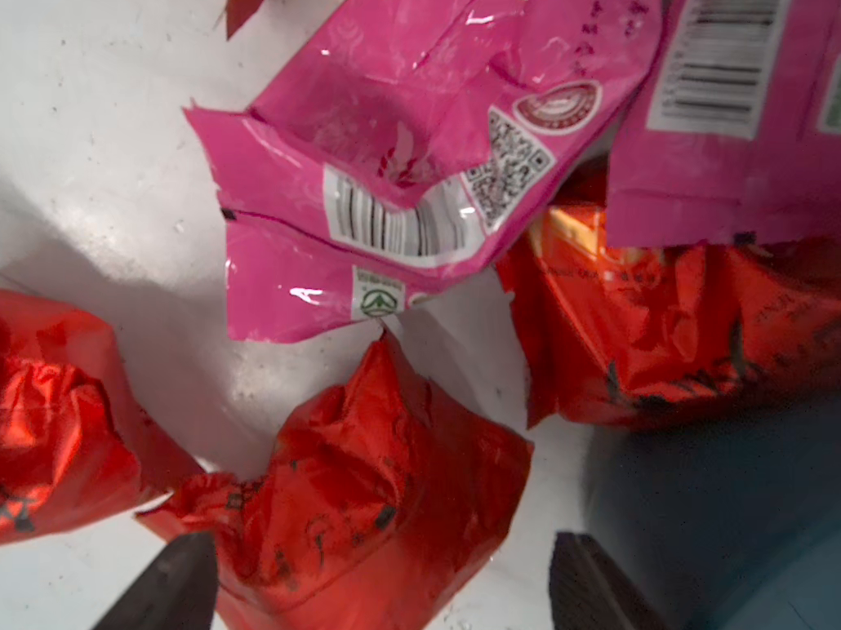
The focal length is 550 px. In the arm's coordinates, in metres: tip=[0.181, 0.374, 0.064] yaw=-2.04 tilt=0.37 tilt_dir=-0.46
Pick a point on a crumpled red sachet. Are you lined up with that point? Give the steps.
Crumpled red sachet: pixel (367, 484)
Spot straight below the gripper: (391, 536)
Gap right in the picture ≈ -0.006 m
Gap up in the picture ≈ 0.007 m
Picture right, in the arm's axes = (cos(yaw), sin(yaw)) = (cos(-2.04), sin(-2.04)) = (-0.452, -0.892)
Picture up, in the arm's axes = (-sin(yaw), cos(yaw)) = (0.892, -0.452)
Move = gap right * picture right + gap up * picture up = -0.006 * (-0.452, -0.892) + 0.007 * (0.892, -0.452) = (0.009, 0.002) m
Target = tip + move = (0.181, 0.374) + (0.009, 0.002) = (0.190, 0.376) m
Length of the move = sqrt(0.009^2 + 0.002^2) = 0.009 m
Lined up (within 0.02 m)? 0.009 < 0.02, so yes
